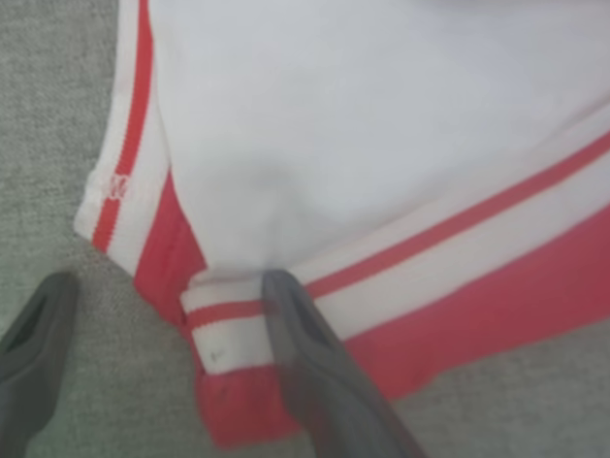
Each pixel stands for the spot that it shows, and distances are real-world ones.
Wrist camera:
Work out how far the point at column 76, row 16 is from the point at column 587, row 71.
roughly 4.6 inches
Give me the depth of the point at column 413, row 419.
Roughly 4.3 inches from the viewpoint.
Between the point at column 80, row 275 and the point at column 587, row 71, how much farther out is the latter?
The gap is 1.3 inches.
